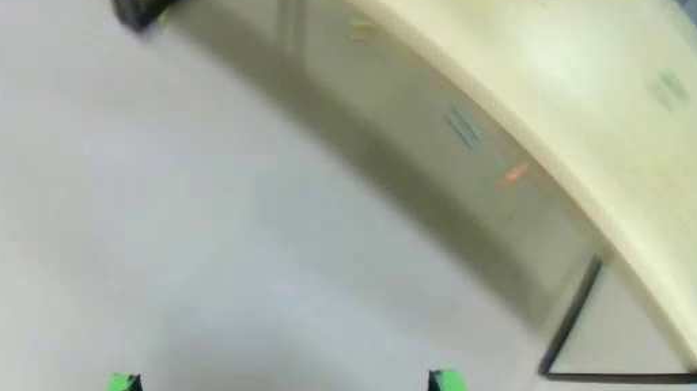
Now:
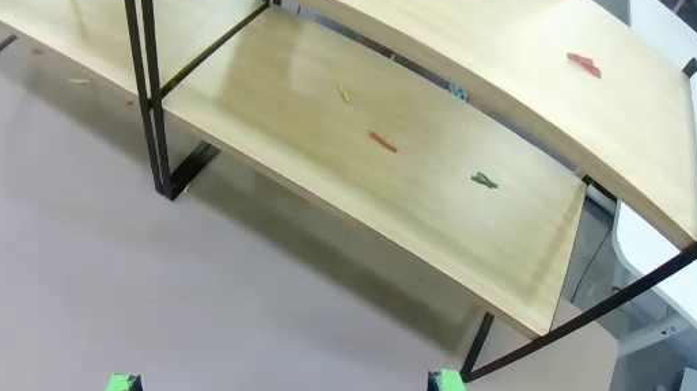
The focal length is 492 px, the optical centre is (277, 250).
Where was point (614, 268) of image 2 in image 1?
hidden
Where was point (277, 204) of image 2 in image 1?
[308, 56]
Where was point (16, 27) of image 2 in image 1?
out of view
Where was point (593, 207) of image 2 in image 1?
hidden
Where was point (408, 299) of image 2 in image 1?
[489, 239]
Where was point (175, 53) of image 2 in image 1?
out of view
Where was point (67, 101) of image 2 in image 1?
out of view
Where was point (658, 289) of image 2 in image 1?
out of view
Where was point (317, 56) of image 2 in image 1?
out of view
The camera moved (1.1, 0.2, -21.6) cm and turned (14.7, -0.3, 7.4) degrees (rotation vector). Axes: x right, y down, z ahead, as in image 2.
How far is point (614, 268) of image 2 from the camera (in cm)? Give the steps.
Match in image 1: hidden, so can't triangulate
Depth: about 140.2 cm
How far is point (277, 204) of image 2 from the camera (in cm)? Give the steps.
Match in image 1: (308, 56)
Lens distortion: too large to triangulate
Depth: about 58.0 cm
